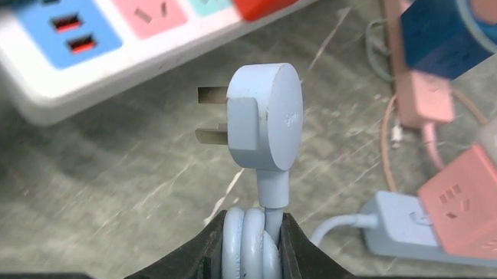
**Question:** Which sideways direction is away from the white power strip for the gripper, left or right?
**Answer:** right

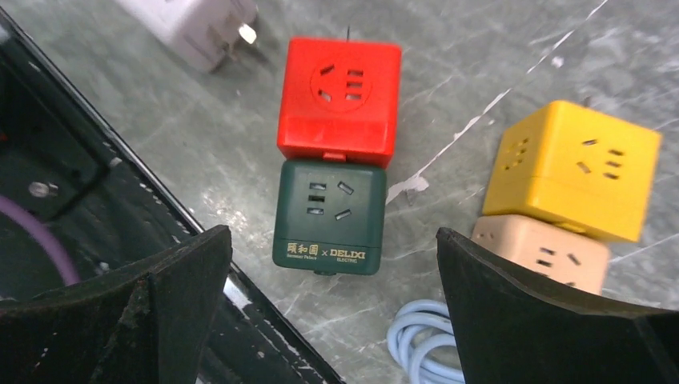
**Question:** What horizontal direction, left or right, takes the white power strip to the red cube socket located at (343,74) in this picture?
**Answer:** right

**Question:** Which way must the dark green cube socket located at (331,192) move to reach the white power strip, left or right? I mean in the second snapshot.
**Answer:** left

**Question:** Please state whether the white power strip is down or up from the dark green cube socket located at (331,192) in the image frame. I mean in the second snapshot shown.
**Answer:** up

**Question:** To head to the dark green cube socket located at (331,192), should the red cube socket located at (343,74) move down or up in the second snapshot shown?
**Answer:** down

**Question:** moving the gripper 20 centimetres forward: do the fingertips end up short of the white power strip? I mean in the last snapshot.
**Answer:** no

